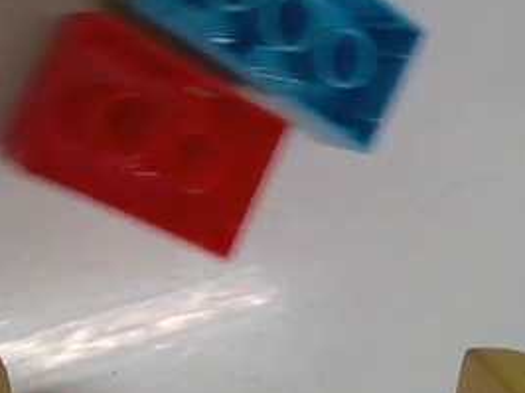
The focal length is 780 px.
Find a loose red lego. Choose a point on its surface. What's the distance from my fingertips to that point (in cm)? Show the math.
Where the fingertips would meet: at (233, 390), depth ≈ 9.4 cm
Loose red lego: at (149, 133), depth ≈ 14.7 cm
Ahead = object depth - fingertip depth = 14.7 - 9.4 = 5.3 cm
Right of the fingertips ≈ -1.5 cm
Down from the fingertips ≈ -2.9 cm
Distance = sqrt(ahead^2 + right^2 + down^2) = sqrt(5.3^2 + (-1.5)^2 + (-2.9)^2) = 6.2 cm
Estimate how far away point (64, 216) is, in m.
0.163
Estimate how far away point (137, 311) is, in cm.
17.3
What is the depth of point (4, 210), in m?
0.157
